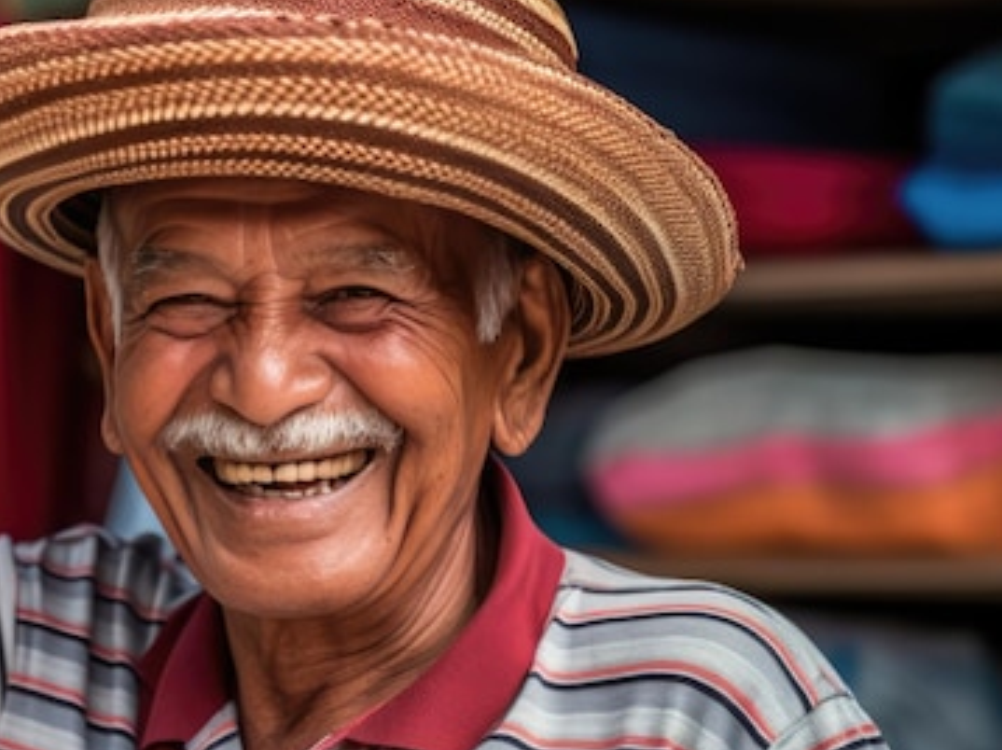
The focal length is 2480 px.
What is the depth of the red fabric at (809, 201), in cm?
295.7
